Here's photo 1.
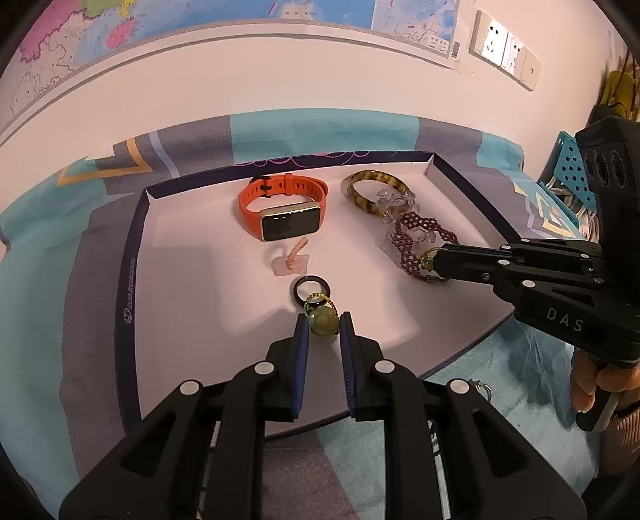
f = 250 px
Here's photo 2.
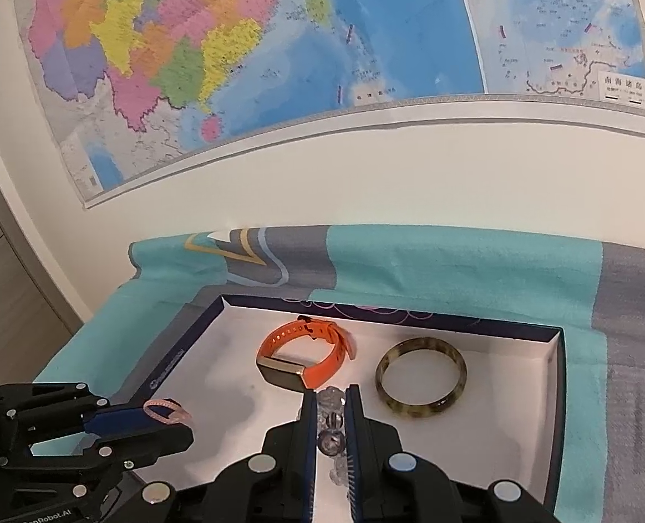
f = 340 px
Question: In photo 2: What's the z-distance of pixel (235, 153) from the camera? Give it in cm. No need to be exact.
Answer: ~36 cm

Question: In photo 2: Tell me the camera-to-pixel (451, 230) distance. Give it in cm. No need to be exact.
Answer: ~28 cm

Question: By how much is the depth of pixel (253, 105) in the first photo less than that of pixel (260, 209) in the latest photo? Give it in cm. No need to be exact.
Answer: 16 cm

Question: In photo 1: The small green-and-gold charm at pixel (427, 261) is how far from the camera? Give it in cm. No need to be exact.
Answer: ~16 cm

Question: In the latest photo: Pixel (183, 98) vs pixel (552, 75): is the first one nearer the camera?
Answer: Nope

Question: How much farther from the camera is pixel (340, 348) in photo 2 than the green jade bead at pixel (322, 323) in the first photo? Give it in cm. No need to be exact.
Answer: 11 cm

